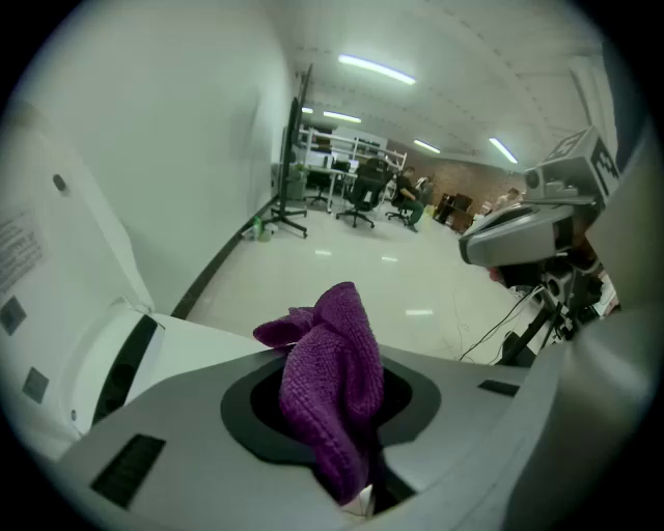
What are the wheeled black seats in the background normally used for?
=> Sitting at a desk
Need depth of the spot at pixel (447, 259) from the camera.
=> around 206 cm
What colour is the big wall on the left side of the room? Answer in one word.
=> White
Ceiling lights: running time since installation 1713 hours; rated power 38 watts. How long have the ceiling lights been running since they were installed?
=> The ceiling lights have been running for 1713 hours since installation.
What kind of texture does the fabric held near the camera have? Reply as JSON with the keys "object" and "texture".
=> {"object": "fabric", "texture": "knitted or woven, slightly bumpy"}
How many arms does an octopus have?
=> Eight arms
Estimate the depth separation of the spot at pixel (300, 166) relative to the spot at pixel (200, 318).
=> around 153 cm
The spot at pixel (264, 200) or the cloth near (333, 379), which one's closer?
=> the cloth near (333, 379)
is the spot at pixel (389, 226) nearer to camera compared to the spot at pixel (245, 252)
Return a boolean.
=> false
